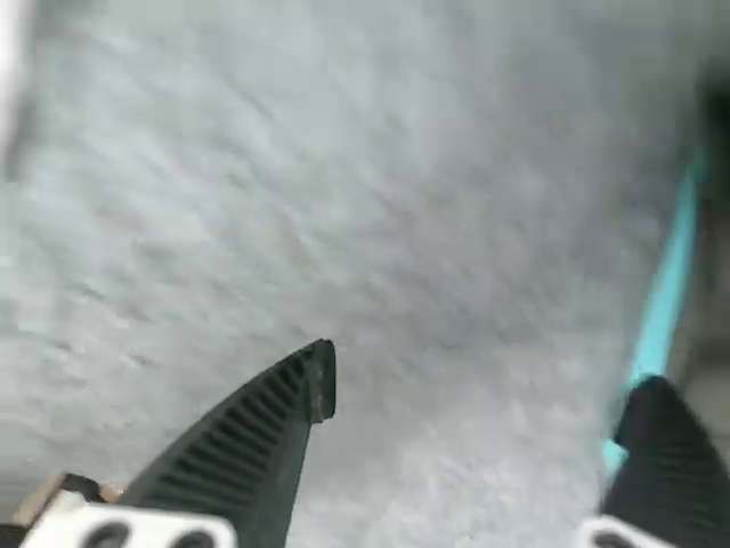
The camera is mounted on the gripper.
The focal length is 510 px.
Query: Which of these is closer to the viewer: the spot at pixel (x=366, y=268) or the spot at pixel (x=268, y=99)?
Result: The spot at pixel (x=268, y=99)
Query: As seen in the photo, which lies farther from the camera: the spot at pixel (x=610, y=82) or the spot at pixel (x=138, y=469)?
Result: The spot at pixel (x=138, y=469)
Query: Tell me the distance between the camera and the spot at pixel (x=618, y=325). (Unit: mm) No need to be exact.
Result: 199 millimetres
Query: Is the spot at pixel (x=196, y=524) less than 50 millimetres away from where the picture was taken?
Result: No
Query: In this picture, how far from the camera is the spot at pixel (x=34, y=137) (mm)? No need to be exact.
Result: 179 millimetres
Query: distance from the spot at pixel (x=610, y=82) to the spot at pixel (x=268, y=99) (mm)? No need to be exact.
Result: 108 millimetres
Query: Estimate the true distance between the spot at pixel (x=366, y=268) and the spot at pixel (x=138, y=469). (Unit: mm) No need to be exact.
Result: 160 millimetres
